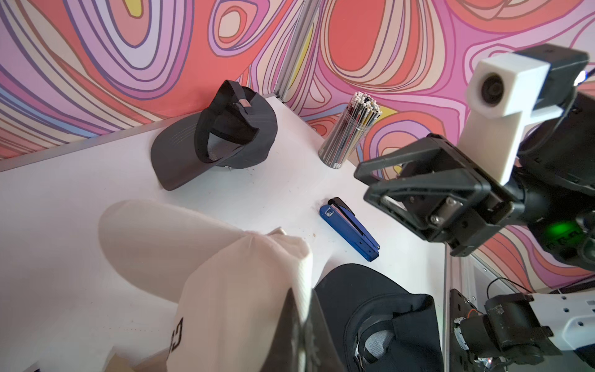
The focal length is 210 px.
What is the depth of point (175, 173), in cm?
37.8
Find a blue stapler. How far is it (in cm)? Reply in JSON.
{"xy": [337, 214], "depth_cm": 46.4}
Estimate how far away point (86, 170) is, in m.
0.332
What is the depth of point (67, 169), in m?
0.321
